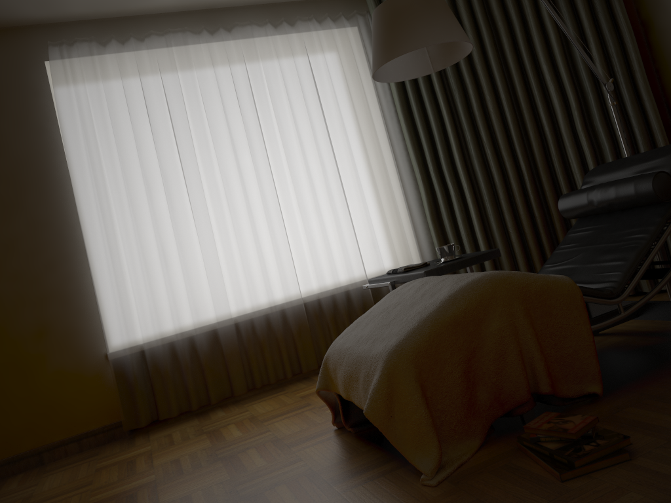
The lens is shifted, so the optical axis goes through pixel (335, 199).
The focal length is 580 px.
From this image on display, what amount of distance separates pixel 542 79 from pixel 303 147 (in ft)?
5.23

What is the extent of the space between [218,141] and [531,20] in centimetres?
211

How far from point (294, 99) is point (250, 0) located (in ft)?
2.38

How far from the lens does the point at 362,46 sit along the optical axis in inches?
161

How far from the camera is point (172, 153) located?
3.53m

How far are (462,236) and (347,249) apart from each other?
77 centimetres

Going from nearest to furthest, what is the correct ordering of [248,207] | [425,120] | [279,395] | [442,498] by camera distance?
[442,498] < [279,395] < [248,207] < [425,120]

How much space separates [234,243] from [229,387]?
85 centimetres

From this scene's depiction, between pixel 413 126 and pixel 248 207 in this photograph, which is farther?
pixel 413 126

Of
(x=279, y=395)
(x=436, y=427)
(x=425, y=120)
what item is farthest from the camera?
(x=425, y=120)

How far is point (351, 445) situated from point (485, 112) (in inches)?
94.4

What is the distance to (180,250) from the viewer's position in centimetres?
341

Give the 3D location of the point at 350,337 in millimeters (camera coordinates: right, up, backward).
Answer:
(57, -532, -2228)

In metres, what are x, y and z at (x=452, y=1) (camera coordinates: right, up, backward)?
(0.78, 1.32, -3.85)

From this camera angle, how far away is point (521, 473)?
1.60 m

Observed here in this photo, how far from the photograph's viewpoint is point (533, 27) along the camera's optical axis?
143 inches

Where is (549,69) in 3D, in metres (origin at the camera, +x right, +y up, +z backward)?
(1.33, 0.81, -3.60)

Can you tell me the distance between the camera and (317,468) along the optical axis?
6.64 feet

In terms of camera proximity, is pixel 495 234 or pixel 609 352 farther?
pixel 495 234

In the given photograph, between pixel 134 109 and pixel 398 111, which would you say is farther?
pixel 398 111

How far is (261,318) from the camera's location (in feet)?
11.6

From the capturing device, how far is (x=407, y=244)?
3907 mm

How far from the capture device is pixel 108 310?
326 cm
